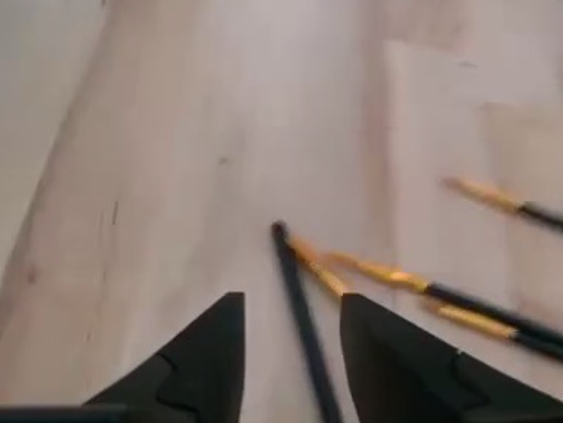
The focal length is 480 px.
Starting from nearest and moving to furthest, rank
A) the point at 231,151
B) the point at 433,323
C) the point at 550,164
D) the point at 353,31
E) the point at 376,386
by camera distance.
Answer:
the point at 376,386, the point at 433,323, the point at 231,151, the point at 550,164, the point at 353,31

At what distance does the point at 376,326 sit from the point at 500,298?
118 mm

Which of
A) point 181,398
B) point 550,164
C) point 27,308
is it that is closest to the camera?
point 181,398

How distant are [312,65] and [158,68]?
0.07 metres

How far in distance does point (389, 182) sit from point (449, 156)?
0.04m

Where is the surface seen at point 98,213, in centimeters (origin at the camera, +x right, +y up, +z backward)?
(-6.8, -0.1, -17.3)

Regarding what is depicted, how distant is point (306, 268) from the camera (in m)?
0.18

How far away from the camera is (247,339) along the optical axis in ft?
0.52

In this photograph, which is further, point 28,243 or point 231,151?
point 231,151

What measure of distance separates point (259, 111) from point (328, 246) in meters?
0.07

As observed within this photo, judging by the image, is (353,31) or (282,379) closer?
(282,379)

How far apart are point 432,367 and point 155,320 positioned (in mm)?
109

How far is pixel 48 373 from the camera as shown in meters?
0.14

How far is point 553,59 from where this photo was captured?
265 millimetres

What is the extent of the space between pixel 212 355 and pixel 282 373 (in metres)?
0.09

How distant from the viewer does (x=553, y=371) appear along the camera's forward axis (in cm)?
17.1

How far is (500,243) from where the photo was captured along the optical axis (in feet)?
0.65

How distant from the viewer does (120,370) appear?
0.15 metres

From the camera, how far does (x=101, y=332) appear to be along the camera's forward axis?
0.15m

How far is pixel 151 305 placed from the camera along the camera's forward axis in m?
0.16

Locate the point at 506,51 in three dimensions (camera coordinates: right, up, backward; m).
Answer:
(0.118, 0.084, -0.262)

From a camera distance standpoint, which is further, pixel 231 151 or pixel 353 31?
pixel 353 31

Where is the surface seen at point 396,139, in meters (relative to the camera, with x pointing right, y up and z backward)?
(0.051, 0.031, -0.217)
